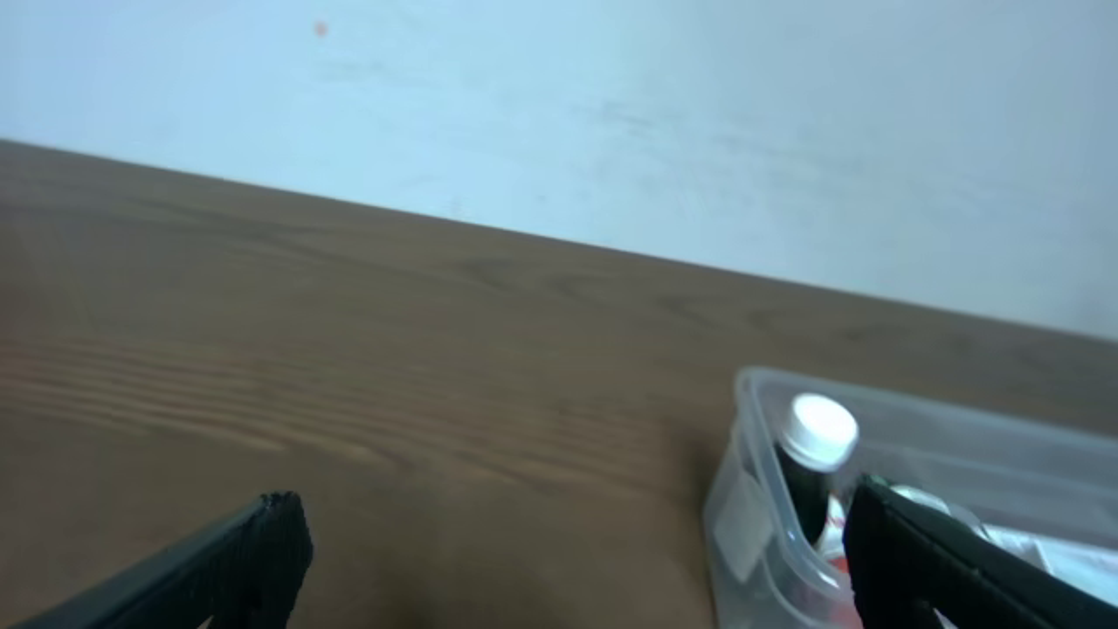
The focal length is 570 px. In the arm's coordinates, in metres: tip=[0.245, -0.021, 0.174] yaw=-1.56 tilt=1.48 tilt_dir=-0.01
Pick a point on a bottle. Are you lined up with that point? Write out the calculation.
Bottle: at (818, 435)
Where the gripper would land if lowered vertically: below the image
Gap right in the image ≈ 0.131 m
Gap up in the image ≈ 0.124 m
Image right, in the arm's axes = (cos(yaw), sin(yaw)) = (cos(-1.56), sin(-1.56)) = (0.011, -1.000)
Image up, in the arm's axes = (-sin(yaw), cos(yaw)) = (1.000, 0.011)
Move = gap right × image right + gap up × image up = 0.131 × (0.011, -1.000) + 0.124 × (1.000, 0.011) = (0.125, -0.130) m
Goal = tip + move = (0.245, -0.021) + (0.125, -0.130) = (0.370, -0.151) m
Distance to move = √(0.125² + (-0.130)²) = 0.180 m
Lined up (within 0.02 m)? 0.180 ≥ 0.02, so no
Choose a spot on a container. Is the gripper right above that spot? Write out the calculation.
Container: at (746, 495)
Where the gripper would land if lowered vertically: below the image
Gap right in the image ≈ 0.117 m
Gap up in the image ≈ 0.127 m
Image right, in the arm's axes = (cos(yaw), sin(yaw)) = (cos(-1.56), sin(-1.56)) = (0.011, -1.000)
Image up, in the arm's axes = (-sin(yaw), cos(yaw)) = (1.000, 0.011)
Move = gap right × image right + gap up × image up = 0.117 × (0.011, -1.000) + 0.127 × (1.000, 0.011) = (0.128, -0.116) m
Goal = tip + move = (0.245, -0.021) + (0.128, -0.116) = (0.373, -0.137) m
Distance to move = √(0.128² + (-0.116)²) = 0.173 m
Lined up (within 0.02 m)? 0.173 ≥ 0.02, so no
